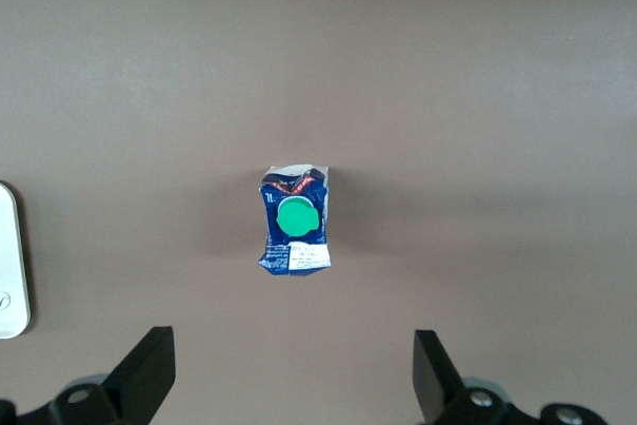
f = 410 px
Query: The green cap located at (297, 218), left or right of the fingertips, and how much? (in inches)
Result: About 0.4 inches left, I think.
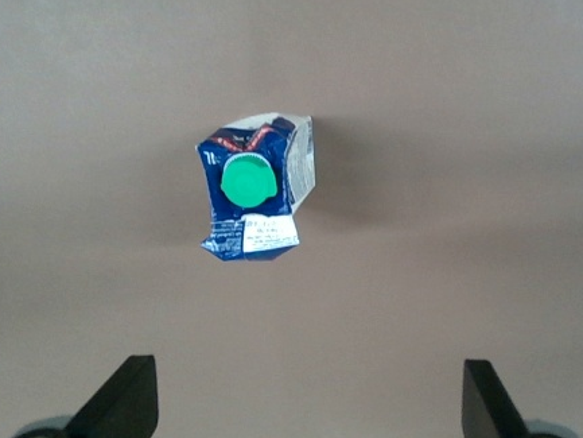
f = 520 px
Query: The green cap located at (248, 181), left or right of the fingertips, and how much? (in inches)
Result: About 2.0 inches left, I think.
